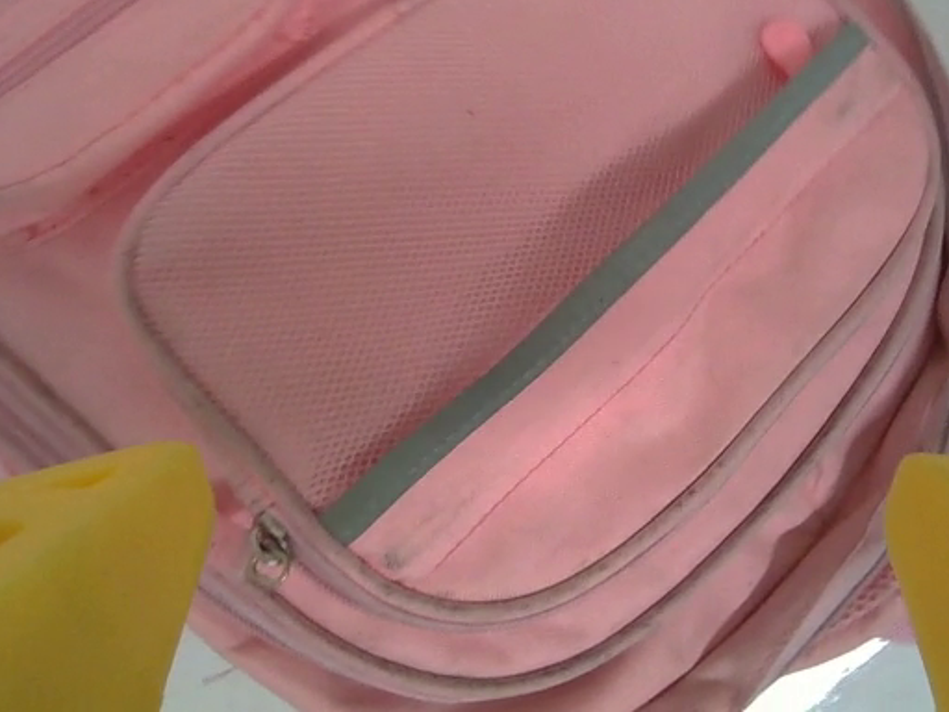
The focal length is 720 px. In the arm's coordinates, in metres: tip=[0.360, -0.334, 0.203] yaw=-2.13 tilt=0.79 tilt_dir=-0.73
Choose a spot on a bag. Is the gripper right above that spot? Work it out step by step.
Bag: pixel (505, 184)
Going straight down, the gripper lands at: (496, 477)
Gap right in the picture: about 0.000 m
Gap up in the picture: about 0.073 m
Picture right, in the arm's axes = (cos(yaw), sin(yaw)) = (cos(-2.13), sin(-2.13)) = (-0.531, -0.848)
Picture up, in the arm's axes = (-sin(yaw), cos(yaw)) = (0.848, -0.531)
Move = gap right * picture right + gap up * picture up = 0.000 * (-0.531, -0.848) + 0.073 * (0.848, -0.531) = (0.062, -0.039) m
New position = tip + move = (0.360, -0.334) + (0.062, -0.039) = (0.422, -0.373) m
Distance to move = sqrt(0.062^2 + (-0.039)^2) = 0.073 m
Lined up (within 0.02 m)? 0.073 >= 0.02, so no
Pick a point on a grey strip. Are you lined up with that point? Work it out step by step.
Grey strip: pixel (356, 508)
Going straight down, the gripper lands at: (496, 477)
Gap right in the picture: about -0.031 m
Gap up in the picture: about -0.007 m
Picture right, in the arm's axes = (cos(yaw), sin(yaw)) = (cos(-2.13), sin(-2.13)) = (-0.531, -0.848)
Picture up, in the arm's axes = (-sin(yaw), cos(yaw)) = (0.848, -0.531)
Move = gap right * picture right + gap up * picture up = -0.031 * (-0.531, -0.848) + (-0.007) * (0.848, -0.531) = (0.011, 0.030) m
New position = tip + move = (0.360, -0.334) + (0.011, 0.030) = (0.371, -0.304) m
Distance to move = sqrt(0.011^2 + 0.030^2) = 0.032 m
Lined up (within 0.02 m)? 0.032 >= 0.02, so no
